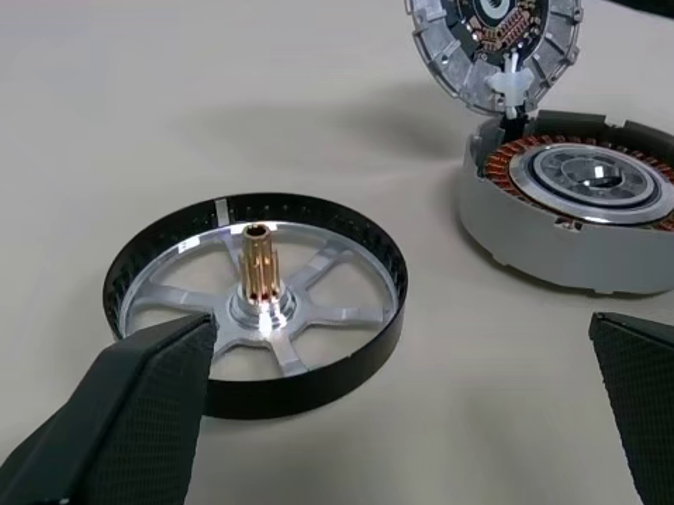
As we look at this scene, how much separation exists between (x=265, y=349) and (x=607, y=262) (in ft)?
0.350

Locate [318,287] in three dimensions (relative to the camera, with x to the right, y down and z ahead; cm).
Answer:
(-0.6, 1.2, 17.9)

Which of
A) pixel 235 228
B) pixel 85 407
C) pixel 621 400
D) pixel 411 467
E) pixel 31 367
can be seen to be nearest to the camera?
pixel 85 407

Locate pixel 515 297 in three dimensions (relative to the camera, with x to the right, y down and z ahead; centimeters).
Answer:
(5.9, 1.5, 18.1)

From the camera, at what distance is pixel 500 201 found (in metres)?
0.181

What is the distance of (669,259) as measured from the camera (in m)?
0.165

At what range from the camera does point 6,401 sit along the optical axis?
0.144 metres

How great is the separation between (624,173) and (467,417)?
4.55 inches

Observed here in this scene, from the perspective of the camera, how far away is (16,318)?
0.558 feet

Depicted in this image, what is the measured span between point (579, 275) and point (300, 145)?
14.3 centimetres

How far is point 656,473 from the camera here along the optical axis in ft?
0.258

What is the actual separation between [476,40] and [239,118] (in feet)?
0.407

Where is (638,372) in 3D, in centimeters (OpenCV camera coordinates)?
(4.8, 1.9, 8.5)

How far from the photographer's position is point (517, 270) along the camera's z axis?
19.2 centimetres

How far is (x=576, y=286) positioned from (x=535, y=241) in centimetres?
2.0

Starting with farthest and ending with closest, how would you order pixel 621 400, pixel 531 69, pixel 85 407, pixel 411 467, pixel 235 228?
pixel 531 69 → pixel 235 228 → pixel 411 467 → pixel 621 400 → pixel 85 407

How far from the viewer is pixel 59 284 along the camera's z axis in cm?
18.4

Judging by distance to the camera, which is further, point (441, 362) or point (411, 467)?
point (441, 362)

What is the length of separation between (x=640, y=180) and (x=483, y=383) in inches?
4.04

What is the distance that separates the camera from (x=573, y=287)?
0.185 meters

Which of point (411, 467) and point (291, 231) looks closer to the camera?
point (411, 467)

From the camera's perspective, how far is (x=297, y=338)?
162 millimetres
